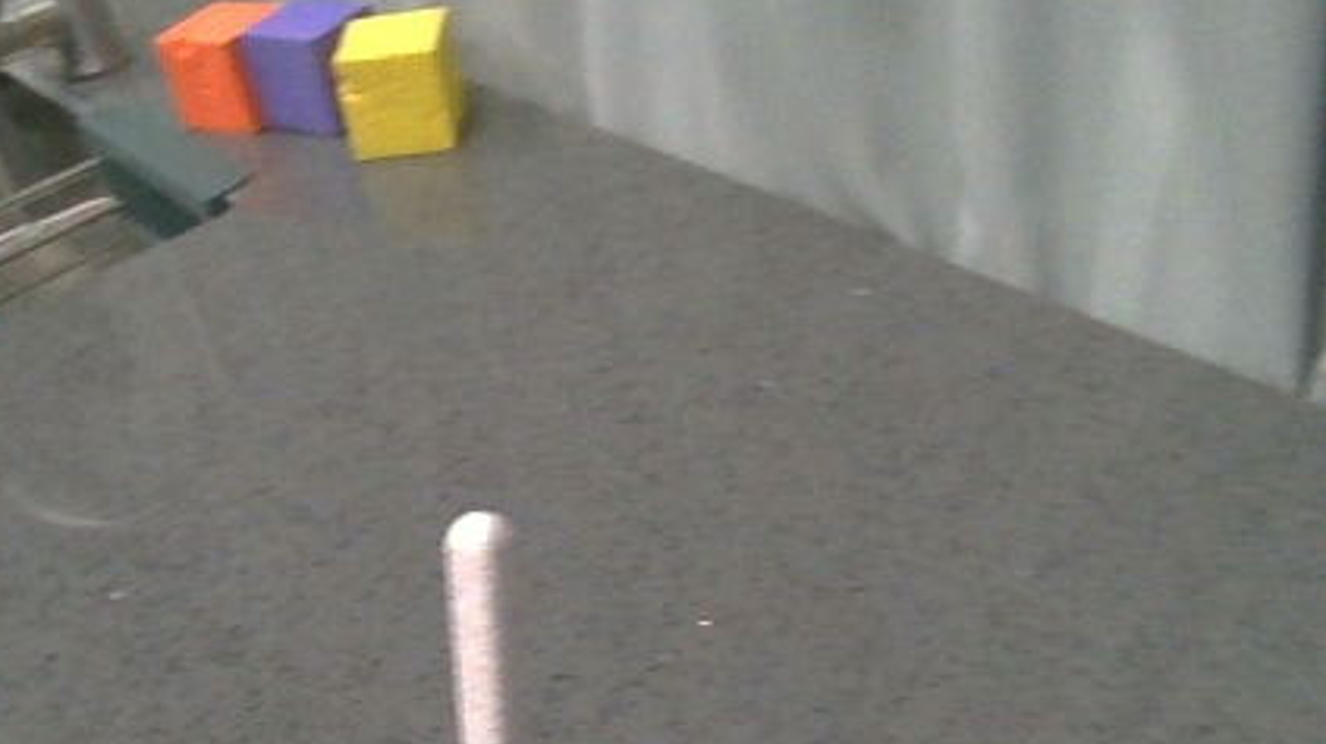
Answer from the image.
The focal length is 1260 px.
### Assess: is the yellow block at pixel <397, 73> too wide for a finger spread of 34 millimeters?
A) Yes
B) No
A

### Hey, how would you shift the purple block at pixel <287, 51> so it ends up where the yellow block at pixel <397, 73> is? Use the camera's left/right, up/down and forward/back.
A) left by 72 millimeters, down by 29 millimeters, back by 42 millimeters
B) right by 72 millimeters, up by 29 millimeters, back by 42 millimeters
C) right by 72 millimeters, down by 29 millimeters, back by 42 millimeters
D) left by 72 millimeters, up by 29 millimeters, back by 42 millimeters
C

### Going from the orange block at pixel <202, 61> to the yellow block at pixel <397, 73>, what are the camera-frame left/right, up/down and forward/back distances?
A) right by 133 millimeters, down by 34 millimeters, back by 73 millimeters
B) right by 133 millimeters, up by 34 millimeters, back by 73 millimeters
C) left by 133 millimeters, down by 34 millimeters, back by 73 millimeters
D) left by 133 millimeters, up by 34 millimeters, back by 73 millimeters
A

